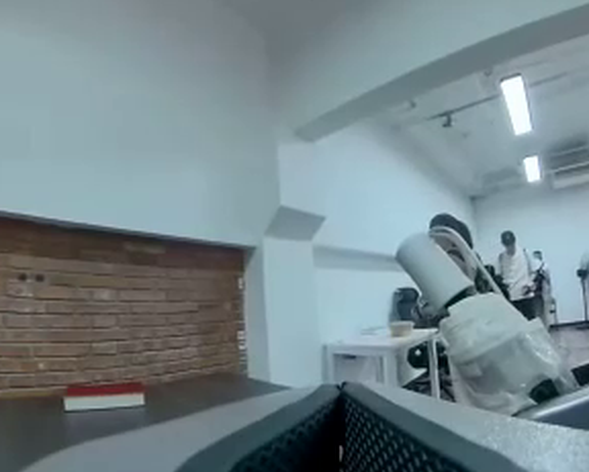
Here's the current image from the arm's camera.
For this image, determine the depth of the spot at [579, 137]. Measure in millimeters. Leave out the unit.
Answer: 3619
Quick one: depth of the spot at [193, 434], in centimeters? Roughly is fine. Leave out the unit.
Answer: 8
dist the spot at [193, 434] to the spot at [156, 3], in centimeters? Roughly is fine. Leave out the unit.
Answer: 224
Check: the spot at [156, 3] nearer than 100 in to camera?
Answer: yes
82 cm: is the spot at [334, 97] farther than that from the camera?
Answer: yes
